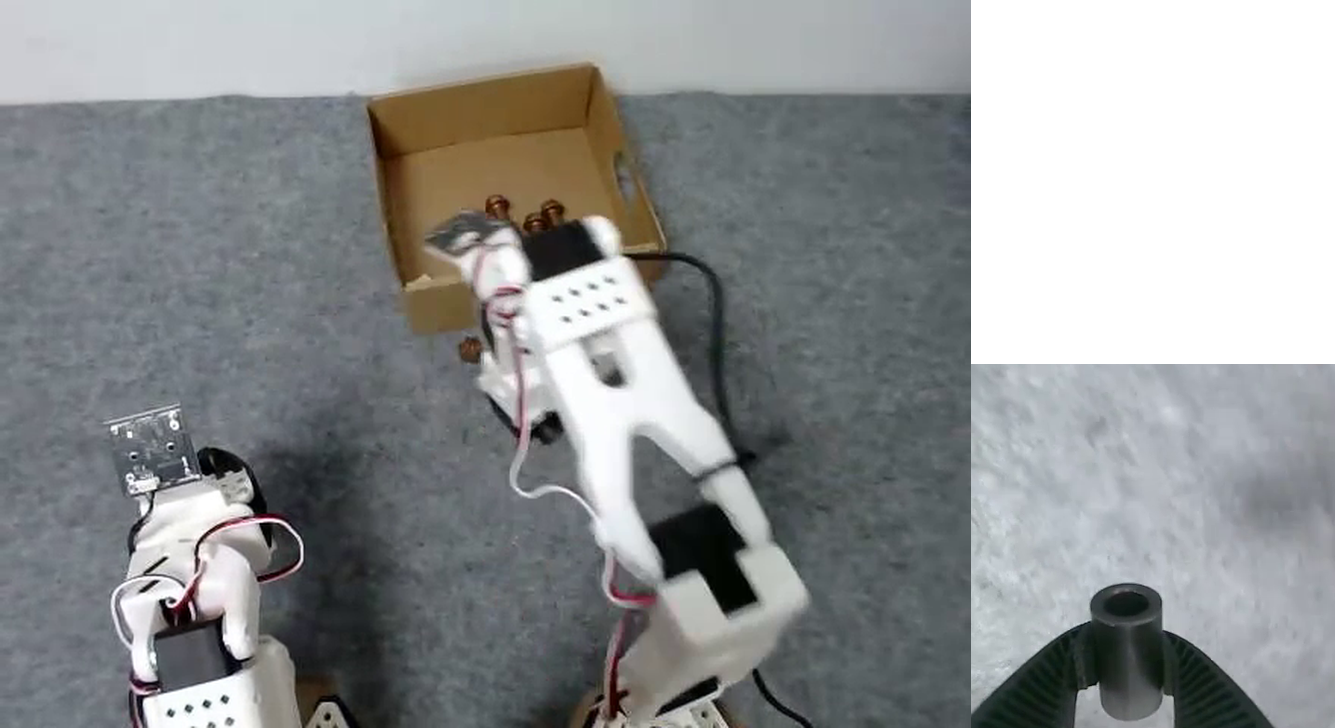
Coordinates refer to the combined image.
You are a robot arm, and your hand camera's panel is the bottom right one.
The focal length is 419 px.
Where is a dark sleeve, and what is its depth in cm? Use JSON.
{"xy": [1127, 664], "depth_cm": 11.8}
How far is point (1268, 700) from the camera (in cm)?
23.9
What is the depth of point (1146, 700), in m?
0.127
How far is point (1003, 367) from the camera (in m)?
0.157
